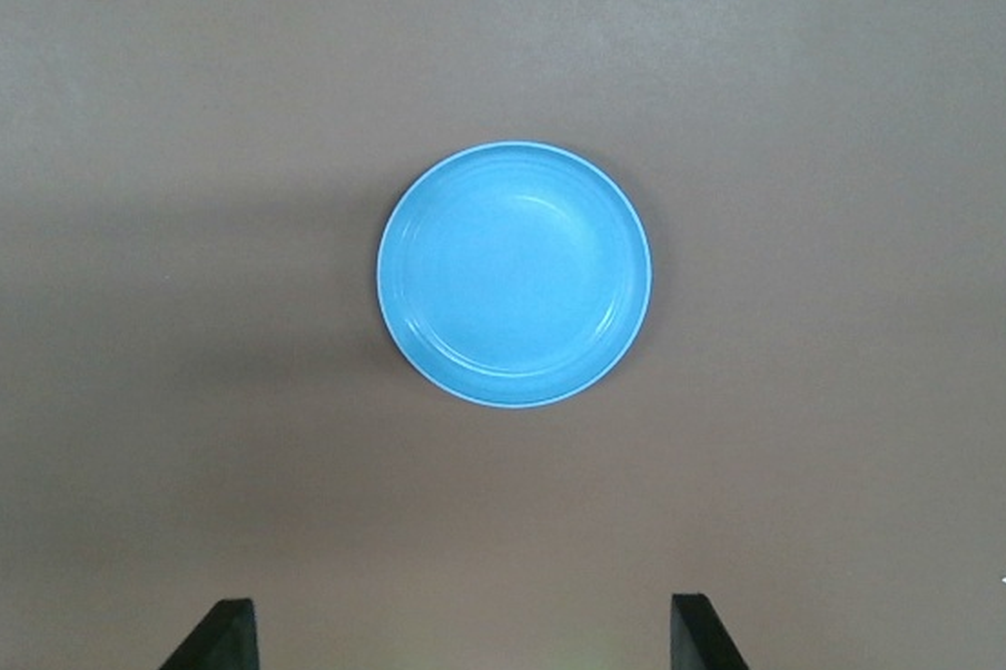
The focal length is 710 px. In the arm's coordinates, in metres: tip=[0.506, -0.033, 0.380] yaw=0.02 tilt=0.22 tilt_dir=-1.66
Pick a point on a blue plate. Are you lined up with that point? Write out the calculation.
Blue plate: pixel (514, 251)
Spot straight below the gripper: (503, 263)
Offset right in the image ~ 0.008 m
Offset up in the image ~ 0.009 m
Image right, in the arm's axes = (cos(yaw), sin(yaw)) = (cos(0.02), sin(0.02)) = (1.000, 0.020)
Image up, in the arm's axes = (-sin(yaw), cos(yaw)) = (-0.020, 1.000)
Move = offset right * image right + offset up * image up = 0.008 * (1.000, 0.020) + 0.009 * (-0.020, 1.000) = (0.008, 0.009) m
Target = tip + move = (0.506, -0.033) + (0.008, 0.009) = (0.514, -0.024) m
Length of the move = sqrt(0.008**2 + 0.009**2) = 0.012 m
Lined up (within 0.02 m)? 0.012 < 0.02, so yes
